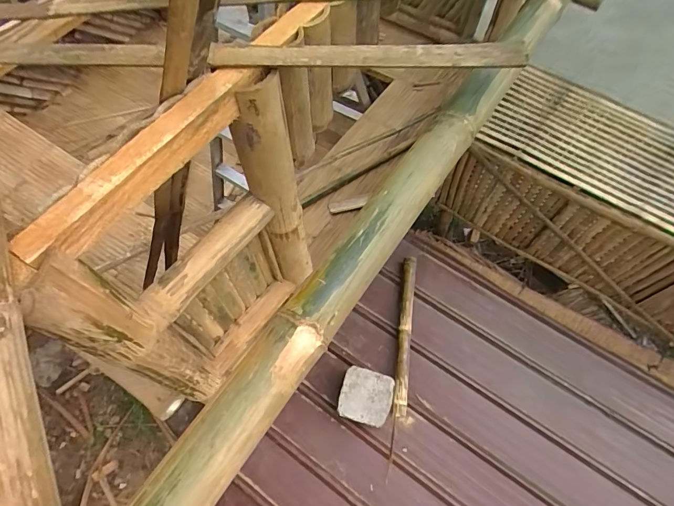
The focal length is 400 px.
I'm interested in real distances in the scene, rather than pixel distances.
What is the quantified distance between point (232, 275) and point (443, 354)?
1477 mm

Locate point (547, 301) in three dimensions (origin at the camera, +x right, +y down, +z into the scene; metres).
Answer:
(1.206, 0.278, 2.309)

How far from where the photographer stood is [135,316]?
670 millimetres

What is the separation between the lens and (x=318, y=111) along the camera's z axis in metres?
0.81

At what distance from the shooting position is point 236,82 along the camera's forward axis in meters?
0.58

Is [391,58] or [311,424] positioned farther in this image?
[311,424]

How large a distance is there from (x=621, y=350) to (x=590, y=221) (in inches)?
32.21

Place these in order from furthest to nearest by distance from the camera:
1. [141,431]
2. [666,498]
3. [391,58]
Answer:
[141,431]
[666,498]
[391,58]

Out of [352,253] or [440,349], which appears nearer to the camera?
[352,253]

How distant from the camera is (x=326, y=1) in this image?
676mm

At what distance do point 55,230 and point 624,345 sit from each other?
8.425 feet

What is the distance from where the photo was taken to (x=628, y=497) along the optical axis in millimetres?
1781

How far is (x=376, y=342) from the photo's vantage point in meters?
2.11

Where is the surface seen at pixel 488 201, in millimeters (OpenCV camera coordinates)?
(811, -273, 2155)

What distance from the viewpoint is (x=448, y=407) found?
2.03 metres

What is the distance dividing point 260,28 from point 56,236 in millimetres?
437

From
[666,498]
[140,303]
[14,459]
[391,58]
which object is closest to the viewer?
[14,459]

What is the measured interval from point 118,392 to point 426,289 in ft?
6.47

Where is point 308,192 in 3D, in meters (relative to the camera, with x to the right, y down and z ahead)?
(-0.145, -0.310, 2.082)

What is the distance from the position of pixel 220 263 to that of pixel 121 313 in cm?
22.4

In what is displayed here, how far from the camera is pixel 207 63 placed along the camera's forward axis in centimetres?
59.5

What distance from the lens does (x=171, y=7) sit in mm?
443

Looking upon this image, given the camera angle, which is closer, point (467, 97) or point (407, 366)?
point (467, 97)
